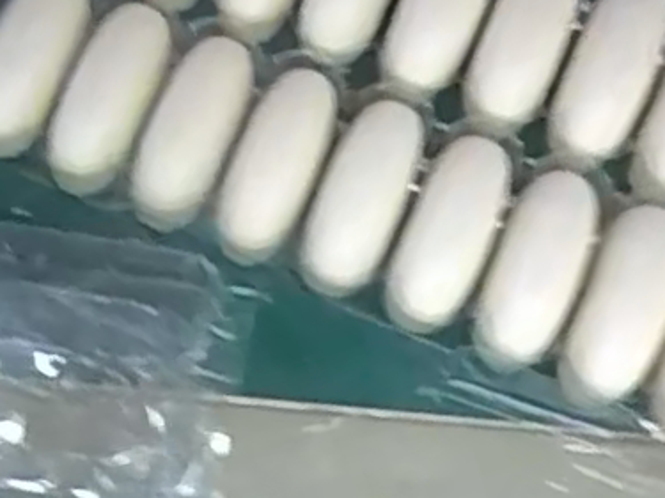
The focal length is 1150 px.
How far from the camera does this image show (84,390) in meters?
0.358

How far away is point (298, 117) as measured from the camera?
39.9 cm

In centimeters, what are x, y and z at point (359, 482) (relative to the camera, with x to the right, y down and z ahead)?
(0.9, 7.9, 39.2)

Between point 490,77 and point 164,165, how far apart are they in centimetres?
11.6

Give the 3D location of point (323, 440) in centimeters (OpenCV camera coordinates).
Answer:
(-0.3, 6.5, 39.2)

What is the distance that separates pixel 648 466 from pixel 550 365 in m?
0.047

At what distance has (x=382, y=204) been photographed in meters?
0.390

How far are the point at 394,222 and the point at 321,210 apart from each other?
0.025m

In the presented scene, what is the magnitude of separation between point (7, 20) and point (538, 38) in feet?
0.594

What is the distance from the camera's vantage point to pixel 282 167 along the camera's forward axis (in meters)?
0.393

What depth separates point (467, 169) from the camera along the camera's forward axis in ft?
1.310

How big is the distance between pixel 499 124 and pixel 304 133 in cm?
6.7

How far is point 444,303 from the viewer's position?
382 mm

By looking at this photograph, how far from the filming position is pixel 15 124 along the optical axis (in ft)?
1.245

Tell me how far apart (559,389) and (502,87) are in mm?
104

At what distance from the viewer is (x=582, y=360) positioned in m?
0.382

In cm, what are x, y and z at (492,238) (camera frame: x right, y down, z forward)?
(5.2, -0.3, 39.2)

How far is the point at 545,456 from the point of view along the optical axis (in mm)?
392
